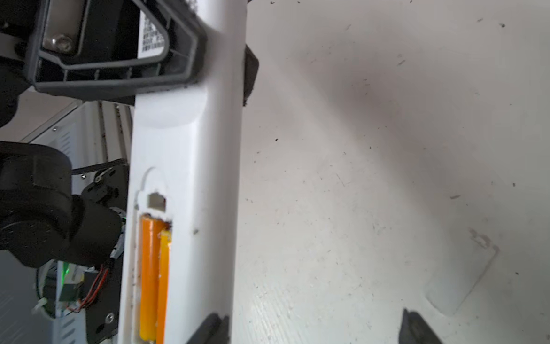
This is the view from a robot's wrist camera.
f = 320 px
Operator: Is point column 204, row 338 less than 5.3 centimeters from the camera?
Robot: no
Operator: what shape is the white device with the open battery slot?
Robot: It's a long, narrow bar with rounded edges.
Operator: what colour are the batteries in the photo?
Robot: They're orange.
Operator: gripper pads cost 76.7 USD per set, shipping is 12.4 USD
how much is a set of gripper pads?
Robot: A set of gripper pads costs 76.7 USD.
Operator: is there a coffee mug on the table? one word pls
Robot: No
